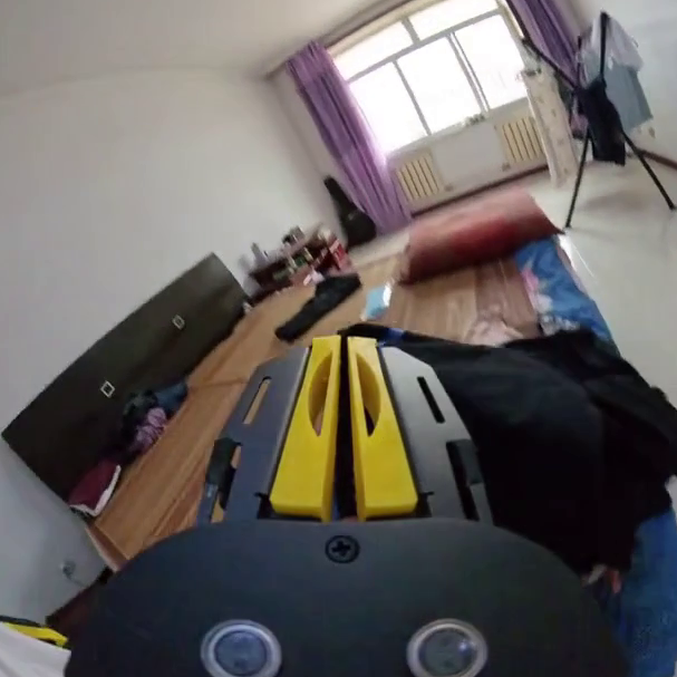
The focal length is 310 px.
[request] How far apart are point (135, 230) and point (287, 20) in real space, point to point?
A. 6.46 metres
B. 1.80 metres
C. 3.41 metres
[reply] C. 3.41 metres
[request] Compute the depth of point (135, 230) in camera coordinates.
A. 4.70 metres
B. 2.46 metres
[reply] B. 2.46 metres
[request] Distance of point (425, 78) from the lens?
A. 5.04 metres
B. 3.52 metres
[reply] B. 3.52 metres
